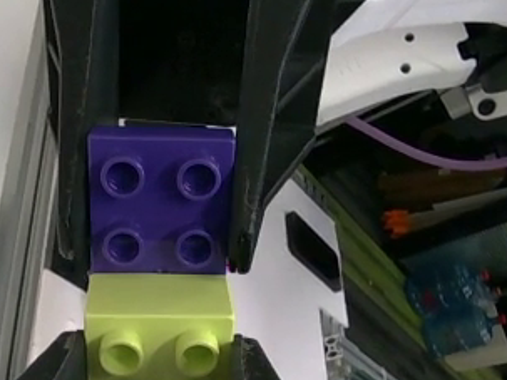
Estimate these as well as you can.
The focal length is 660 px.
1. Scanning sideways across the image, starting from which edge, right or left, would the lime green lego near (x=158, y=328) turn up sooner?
left
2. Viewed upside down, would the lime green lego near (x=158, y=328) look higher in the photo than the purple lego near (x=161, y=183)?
yes
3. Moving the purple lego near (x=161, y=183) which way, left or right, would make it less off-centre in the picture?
right
